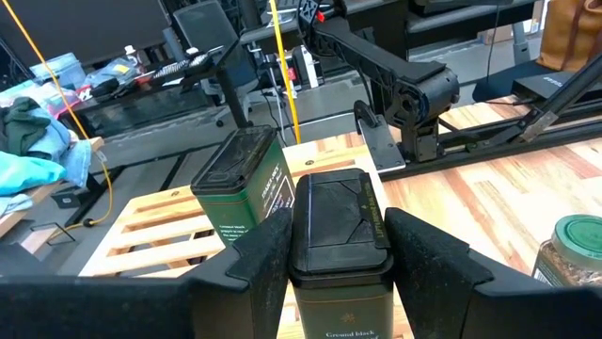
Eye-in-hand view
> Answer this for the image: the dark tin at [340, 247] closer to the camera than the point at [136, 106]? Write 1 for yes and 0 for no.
1
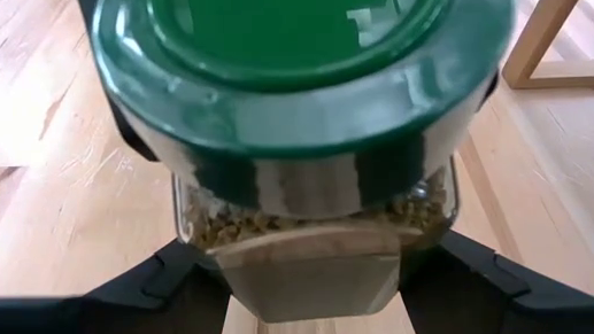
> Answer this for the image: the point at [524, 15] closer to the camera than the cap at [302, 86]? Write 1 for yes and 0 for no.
0
